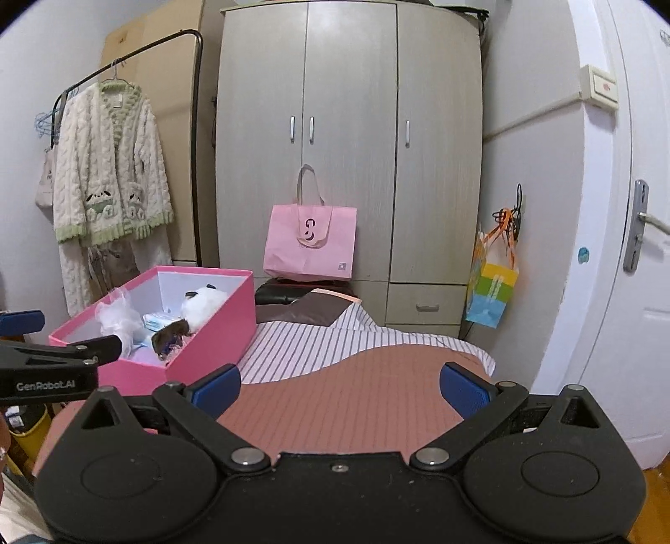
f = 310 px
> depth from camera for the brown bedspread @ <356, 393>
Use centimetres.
40.9
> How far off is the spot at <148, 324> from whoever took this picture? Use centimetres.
42.7
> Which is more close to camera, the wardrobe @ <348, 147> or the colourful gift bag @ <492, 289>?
colourful gift bag
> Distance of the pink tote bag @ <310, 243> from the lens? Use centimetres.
109.0
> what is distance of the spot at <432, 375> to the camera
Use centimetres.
45.3
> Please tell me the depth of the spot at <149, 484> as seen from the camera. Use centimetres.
4.2
